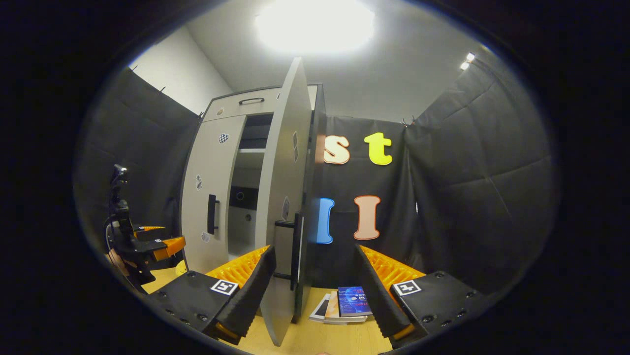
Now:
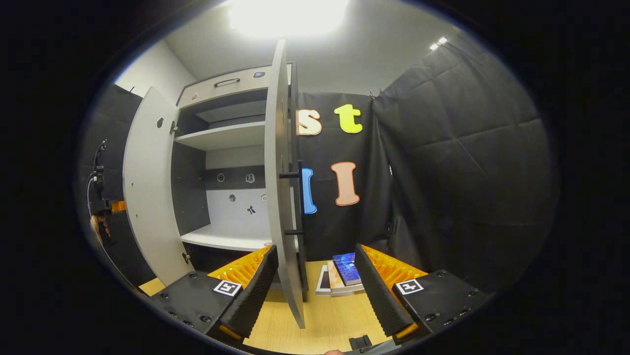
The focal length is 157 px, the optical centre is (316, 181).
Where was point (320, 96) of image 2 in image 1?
[351, 122]
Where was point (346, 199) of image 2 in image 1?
[365, 234]
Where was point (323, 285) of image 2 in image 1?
[318, 312]
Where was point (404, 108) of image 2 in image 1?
[436, 139]
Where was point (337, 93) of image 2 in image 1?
[369, 119]
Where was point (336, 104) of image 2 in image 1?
[367, 132]
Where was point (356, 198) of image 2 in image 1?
[376, 233]
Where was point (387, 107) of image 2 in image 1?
[419, 138]
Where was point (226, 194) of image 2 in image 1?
[243, 213]
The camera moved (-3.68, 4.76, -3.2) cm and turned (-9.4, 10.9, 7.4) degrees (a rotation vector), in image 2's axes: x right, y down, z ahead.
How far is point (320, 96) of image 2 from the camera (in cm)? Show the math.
In image 1: (351, 122)
Lens distortion: too large to triangulate
Estimated depth ≈ 102.3 cm
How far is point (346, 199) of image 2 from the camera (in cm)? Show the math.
In image 1: (365, 234)
Lens distortion: too large to triangulate
Estimated depth ≈ 98.2 cm
